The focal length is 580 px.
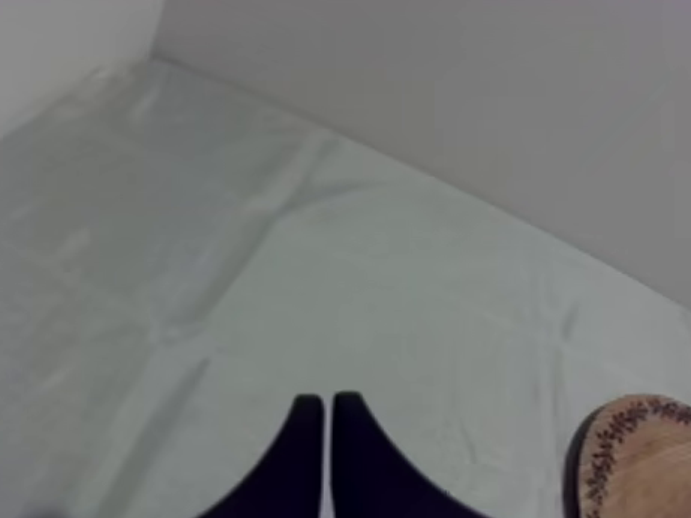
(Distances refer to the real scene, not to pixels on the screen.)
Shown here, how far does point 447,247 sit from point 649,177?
0.28 metres

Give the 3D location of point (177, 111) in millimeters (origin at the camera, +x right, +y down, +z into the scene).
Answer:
(-182, -162, 601)

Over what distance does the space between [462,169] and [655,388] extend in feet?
1.08

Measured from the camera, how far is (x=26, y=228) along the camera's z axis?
0.40 meters

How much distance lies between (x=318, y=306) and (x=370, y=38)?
34.1cm

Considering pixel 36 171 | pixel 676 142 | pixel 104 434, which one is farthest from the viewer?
pixel 676 142

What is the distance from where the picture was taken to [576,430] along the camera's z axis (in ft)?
1.38

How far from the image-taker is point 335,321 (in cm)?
43.2

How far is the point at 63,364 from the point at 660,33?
2.153 ft

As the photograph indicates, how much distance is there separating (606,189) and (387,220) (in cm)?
28.2

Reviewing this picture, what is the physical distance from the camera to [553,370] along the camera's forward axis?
18.58 inches

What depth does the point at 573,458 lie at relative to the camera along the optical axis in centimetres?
39.4

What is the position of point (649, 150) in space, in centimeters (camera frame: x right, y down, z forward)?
(35.6, -12.8, 60.3)

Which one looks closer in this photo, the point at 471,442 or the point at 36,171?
the point at 471,442

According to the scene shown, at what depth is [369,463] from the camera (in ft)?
0.28

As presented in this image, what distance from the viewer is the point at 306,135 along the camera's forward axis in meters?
0.64

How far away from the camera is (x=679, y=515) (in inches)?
14.37

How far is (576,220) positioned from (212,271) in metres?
0.45

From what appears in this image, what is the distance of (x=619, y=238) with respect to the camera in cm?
65.7

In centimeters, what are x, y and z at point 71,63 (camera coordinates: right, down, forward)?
(-28.8, -21.0, 54.0)

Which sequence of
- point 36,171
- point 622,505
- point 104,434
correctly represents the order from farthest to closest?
point 36,171, point 622,505, point 104,434

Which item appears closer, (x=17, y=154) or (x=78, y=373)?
(x=78, y=373)

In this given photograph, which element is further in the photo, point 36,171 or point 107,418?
point 36,171
